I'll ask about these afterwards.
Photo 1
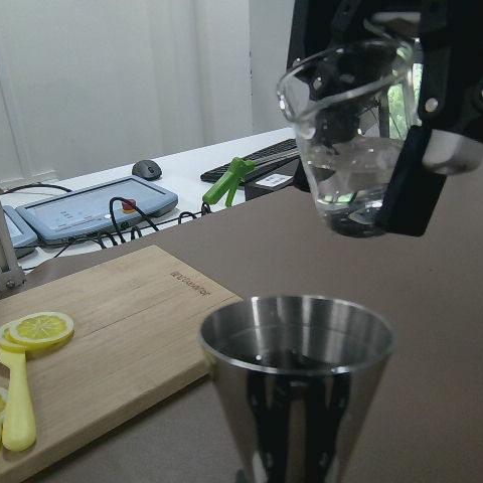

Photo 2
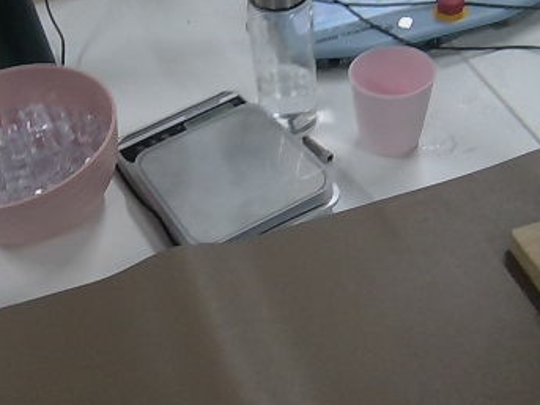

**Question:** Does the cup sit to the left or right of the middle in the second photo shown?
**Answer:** right

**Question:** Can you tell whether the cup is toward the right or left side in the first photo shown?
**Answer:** right

